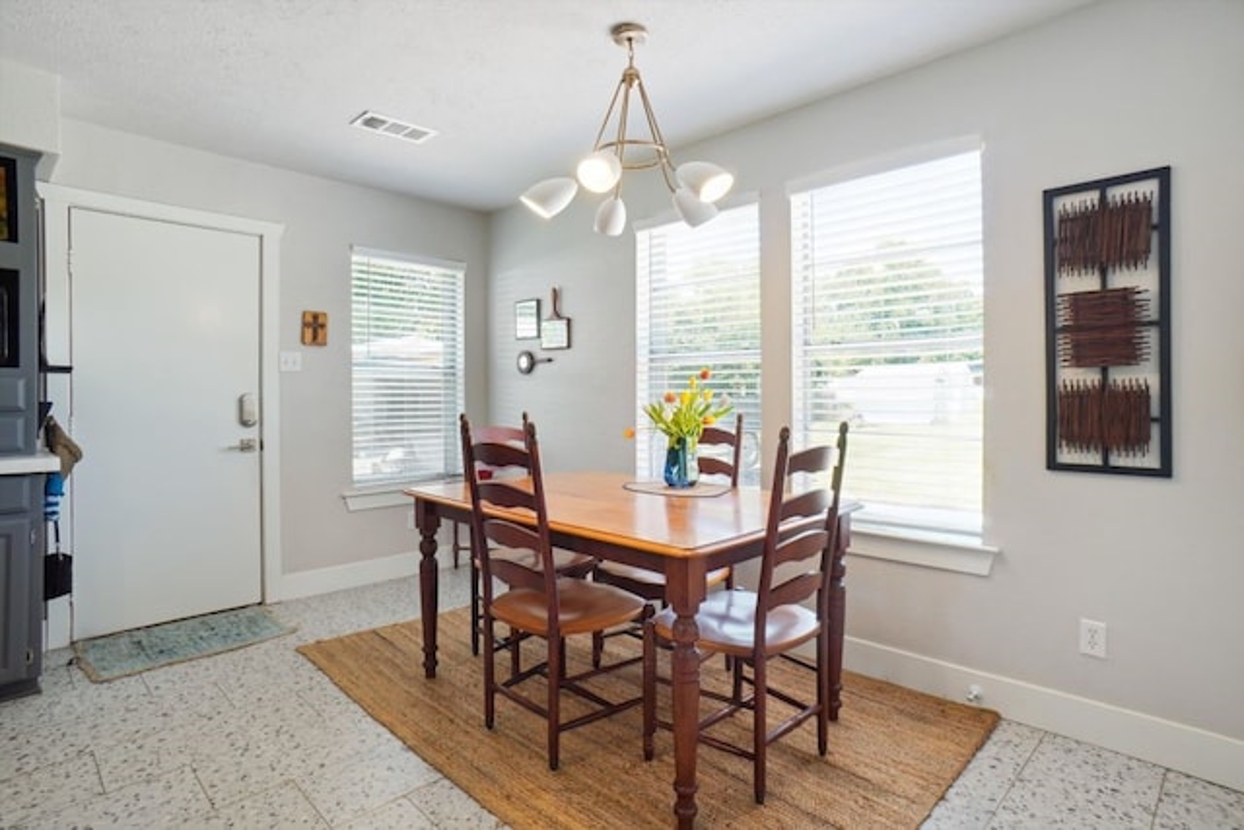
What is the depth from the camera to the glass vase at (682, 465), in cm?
272.3
